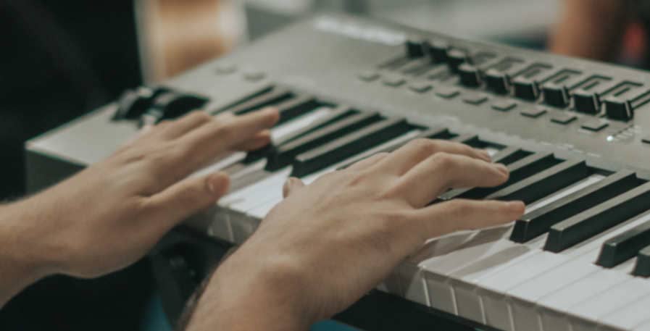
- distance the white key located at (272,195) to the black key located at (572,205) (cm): 17.6
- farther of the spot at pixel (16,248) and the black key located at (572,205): spot at pixel (16,248)
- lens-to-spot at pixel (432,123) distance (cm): 89.4
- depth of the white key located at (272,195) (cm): 85.4
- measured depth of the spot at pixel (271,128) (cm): 96.2
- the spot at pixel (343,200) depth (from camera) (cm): 77.5
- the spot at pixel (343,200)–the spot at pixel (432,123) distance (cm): 13.7
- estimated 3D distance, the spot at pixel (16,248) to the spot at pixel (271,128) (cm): 17.7
